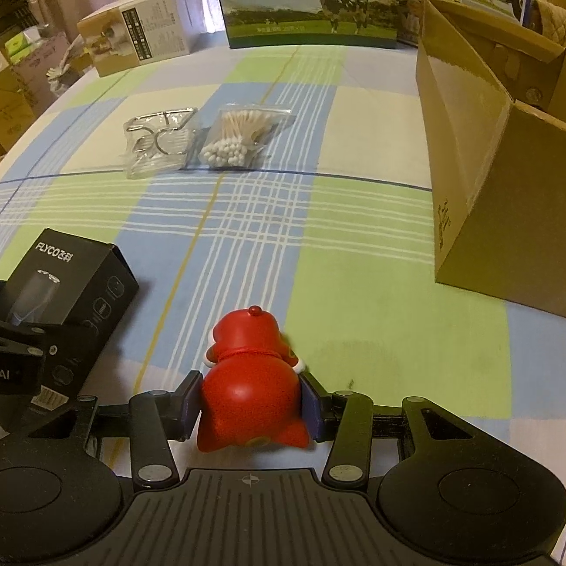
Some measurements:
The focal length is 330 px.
Query: In the picture, is the brown cardboard box @ 515,167 further left or further right than the red figurine?
Result: Right
Query: Image-space vertical direction needed to move the brown cardboard box @ 515,167 onto the red figurine: up or down?
Result: Down
Query: Would you say the red figurine is wider than 60 mm?
Result: No
